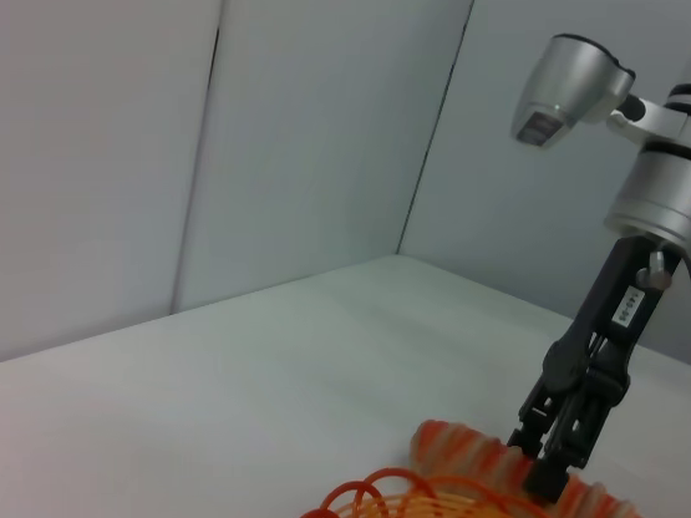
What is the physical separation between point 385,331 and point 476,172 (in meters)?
0.29

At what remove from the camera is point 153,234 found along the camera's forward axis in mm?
540

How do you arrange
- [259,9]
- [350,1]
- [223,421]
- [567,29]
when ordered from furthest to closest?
[567,29]
[350,1]
[259,9]
[223,421]

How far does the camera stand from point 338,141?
0.71 m

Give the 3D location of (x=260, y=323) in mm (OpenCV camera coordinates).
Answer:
(-68, 52, 607)

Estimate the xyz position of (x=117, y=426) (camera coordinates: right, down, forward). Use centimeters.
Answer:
(-12.7, 9.3, 41.9)

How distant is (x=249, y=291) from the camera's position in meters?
0.67

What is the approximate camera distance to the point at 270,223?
661 mm

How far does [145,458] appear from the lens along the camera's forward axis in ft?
1.30

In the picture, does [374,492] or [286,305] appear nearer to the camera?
[374,492]

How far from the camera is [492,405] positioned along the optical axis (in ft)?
1.86

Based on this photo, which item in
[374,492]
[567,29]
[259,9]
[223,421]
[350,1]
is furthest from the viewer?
[567,29]

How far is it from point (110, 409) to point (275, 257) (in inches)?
10.87

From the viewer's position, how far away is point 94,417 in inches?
16.57

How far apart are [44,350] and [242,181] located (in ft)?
0.67

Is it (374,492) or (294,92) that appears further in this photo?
(294,92)

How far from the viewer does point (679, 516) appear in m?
0.48

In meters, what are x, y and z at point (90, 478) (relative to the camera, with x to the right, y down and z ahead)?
(-0.126, 0.108, 0.370)

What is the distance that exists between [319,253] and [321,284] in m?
0.04

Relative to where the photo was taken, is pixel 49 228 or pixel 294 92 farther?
pixel 294 92

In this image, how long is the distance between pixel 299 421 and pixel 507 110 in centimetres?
50.2

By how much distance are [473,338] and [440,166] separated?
0.27 meters

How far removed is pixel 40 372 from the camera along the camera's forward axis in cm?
45.2
